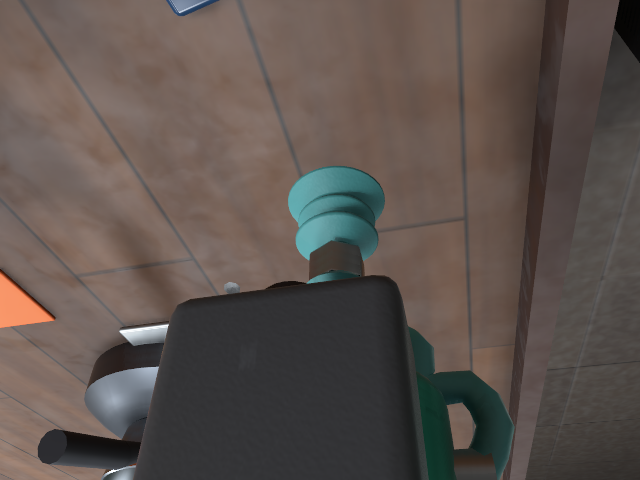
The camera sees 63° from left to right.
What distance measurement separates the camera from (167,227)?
367 millimetres

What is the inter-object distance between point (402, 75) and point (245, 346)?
0.239m

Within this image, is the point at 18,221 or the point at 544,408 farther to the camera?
the point at 544,408

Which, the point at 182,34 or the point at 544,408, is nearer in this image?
the point at 182,34

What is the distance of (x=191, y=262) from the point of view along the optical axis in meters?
0.397

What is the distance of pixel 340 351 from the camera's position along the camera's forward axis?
0.061 m

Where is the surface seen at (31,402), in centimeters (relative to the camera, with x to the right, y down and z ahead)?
(-32.7, 18.4, 59.3)

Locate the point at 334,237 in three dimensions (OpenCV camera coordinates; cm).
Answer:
(0.3, -0.1, 12.1)

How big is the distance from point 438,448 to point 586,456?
11.700 feet

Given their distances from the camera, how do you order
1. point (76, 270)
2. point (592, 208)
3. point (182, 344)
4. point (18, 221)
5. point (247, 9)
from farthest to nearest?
point (592, 208)
point (76, 270)
point (18, 221)
point (247, 9)
point (182, 344)

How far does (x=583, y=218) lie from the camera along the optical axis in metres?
1.521

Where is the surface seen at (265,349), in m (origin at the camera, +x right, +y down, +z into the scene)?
(-0.007, 0.013, 0.063)

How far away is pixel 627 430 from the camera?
2747 millimetres

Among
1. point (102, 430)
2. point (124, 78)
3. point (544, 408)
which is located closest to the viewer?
point (124, 78)

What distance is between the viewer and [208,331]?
0.067m

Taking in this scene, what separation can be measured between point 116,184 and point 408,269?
0.713ft

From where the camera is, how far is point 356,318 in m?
0.063

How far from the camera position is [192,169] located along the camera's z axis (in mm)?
326

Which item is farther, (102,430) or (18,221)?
(102,430)

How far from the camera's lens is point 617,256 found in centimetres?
165.2

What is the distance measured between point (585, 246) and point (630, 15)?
3.473 ft

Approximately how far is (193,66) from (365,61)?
8.9cm

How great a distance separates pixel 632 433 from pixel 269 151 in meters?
3.178
